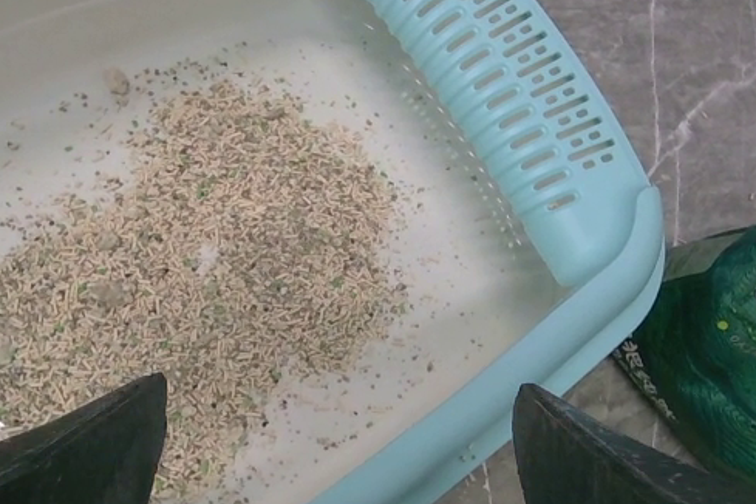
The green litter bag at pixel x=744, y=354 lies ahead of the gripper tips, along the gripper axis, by 113 mm.
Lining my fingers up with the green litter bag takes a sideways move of 210 mm right.
